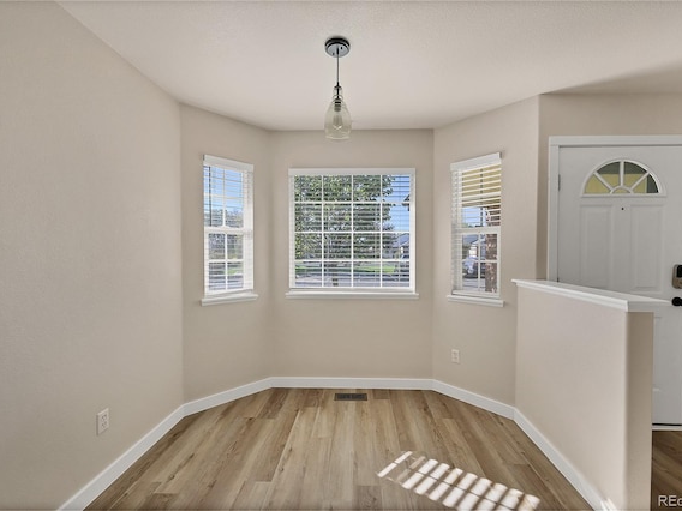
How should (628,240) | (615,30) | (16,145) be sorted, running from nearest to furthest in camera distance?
(16,145) → (615,30) → (628,240)

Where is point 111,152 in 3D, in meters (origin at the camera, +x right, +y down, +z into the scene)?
(-1.41, -0.63, 2.13)

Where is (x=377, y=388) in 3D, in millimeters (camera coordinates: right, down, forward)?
(379, 1357, 3436)

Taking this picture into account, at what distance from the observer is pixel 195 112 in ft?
9.74

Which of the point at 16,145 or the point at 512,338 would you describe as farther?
the point at 512,338

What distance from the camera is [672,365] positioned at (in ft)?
8.35

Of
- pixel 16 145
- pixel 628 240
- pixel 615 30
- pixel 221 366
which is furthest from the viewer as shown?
pixel 221 366

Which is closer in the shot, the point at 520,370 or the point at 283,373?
the point at 520,370

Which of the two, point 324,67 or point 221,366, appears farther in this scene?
point 221,366

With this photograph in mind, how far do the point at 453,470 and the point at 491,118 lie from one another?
2782 millimetres

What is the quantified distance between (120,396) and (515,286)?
9.88ft

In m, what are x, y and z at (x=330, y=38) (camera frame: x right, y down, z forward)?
(-0.06, -1.25, 1.95)

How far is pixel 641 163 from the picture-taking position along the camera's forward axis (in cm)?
257

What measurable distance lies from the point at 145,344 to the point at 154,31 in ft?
6.55

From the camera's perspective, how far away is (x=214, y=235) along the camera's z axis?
3.14 meters

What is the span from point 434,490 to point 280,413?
1.46m

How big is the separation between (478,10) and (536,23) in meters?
0.36

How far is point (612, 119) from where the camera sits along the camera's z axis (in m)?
2.59

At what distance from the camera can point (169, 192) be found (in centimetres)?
276

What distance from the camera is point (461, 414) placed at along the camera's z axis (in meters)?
2.87

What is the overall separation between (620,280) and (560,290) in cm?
91

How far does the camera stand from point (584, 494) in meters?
1.87

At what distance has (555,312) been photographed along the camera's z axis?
2.22 metres
